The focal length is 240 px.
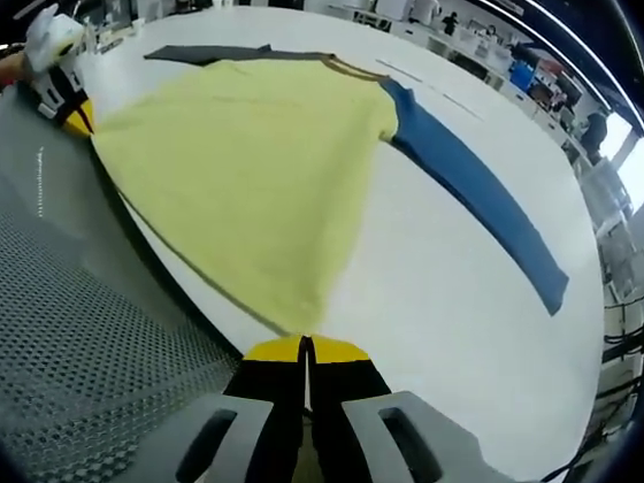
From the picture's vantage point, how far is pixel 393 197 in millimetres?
213

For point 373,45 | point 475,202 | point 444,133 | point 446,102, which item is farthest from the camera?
point 373,45

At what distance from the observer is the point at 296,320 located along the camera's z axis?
0.470ft

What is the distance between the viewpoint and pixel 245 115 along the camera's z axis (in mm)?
235

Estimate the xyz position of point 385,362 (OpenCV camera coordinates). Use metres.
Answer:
(0.042, 0.078, 0.139)

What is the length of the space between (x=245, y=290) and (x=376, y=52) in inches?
26.47

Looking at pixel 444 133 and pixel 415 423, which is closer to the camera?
pixel 415 423

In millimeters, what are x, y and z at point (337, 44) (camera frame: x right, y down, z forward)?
(49, -510, 479)

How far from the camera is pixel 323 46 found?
1.471 feet

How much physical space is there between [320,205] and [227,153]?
102 millimetres

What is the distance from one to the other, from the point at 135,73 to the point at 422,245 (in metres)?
0.60

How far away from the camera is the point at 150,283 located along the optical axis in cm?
15.4

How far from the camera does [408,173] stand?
236mm

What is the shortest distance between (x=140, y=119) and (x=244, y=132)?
0.15 meters

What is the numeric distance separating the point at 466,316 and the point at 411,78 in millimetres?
493

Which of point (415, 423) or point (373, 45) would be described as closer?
point (415, 423)

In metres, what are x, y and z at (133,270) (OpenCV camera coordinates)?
(-0.152, 0.026, 0.154)

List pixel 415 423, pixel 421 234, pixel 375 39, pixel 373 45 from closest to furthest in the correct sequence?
pixel 415 423 → pixel 421 234 → pixel 373 45 → pixel 375 39

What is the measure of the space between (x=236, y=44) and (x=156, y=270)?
54.2 cm

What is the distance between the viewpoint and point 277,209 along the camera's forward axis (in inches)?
7.13

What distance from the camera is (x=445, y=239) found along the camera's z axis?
0.20 meters

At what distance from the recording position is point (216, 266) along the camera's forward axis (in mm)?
152

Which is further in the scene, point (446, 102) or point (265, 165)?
point (446, 102)
